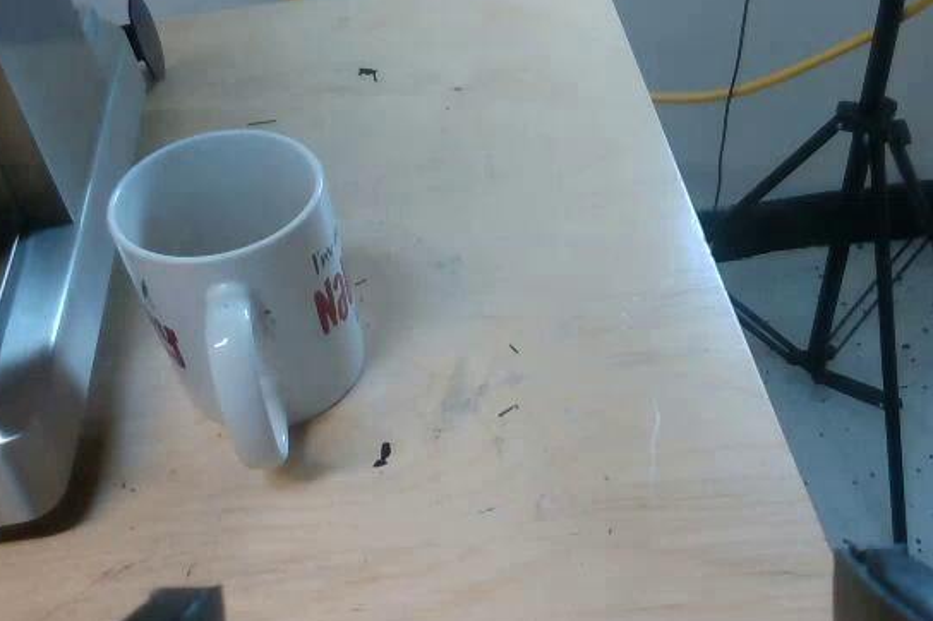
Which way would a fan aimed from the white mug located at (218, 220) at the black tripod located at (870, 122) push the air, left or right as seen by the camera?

right

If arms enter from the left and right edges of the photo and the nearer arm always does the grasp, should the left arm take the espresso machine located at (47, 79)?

yes

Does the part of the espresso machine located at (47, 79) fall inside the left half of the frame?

yes

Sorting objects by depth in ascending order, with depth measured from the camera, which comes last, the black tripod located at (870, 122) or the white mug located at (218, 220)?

the black tripod

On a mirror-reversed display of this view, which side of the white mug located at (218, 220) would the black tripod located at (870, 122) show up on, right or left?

left

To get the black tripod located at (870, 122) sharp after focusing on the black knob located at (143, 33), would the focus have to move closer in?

no

